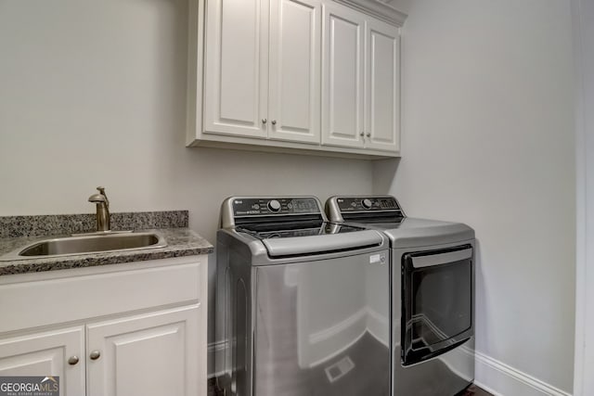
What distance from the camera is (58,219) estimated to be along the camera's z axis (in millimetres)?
1408

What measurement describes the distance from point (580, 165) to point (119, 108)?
2.27 m

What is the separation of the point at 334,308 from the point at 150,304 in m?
0.71

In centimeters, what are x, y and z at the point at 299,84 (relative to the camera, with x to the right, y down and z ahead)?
(1, -67, 169)

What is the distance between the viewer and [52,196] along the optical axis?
1.42 meters

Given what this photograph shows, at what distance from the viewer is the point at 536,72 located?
4.73ft

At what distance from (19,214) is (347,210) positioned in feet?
5.78

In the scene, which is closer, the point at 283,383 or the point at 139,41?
the point at 283,383

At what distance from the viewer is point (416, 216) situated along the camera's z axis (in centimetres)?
207

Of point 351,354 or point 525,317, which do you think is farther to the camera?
point 525,317

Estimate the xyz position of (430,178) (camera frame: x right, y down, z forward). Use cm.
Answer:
(92, -13, 197)

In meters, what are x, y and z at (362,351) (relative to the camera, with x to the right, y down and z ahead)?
(0.29, 0.68, 1.25)

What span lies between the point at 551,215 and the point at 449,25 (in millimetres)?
1306

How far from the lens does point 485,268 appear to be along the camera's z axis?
166 centimetres

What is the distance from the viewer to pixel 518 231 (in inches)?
59.6

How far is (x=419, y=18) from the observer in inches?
78.9

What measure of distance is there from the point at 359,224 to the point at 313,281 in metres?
0.58

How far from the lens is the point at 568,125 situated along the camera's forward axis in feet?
4.35

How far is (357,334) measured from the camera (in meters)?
1.24

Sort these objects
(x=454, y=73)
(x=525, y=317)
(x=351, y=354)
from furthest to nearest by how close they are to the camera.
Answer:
1. (x=454, y=73)
2. (x=525, y=317)
3. (x=351, y=354)

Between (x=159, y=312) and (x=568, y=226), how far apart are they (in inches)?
71.7

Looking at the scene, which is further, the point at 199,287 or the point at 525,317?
the point at 525,317

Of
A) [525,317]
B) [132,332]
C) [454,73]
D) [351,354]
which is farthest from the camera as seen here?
[454,73]
